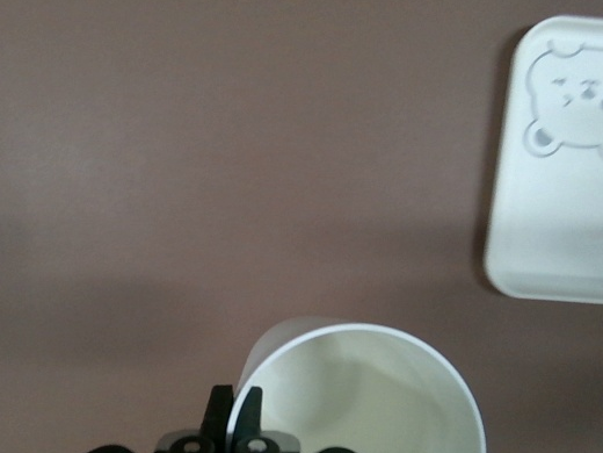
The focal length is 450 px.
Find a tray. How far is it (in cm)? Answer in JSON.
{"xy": [559, 221], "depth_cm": 37.2}
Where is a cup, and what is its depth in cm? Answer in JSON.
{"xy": [364, 387], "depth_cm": 20.0}
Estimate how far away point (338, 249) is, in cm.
37.8
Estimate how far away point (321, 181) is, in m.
0.370
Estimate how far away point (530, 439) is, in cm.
40.1
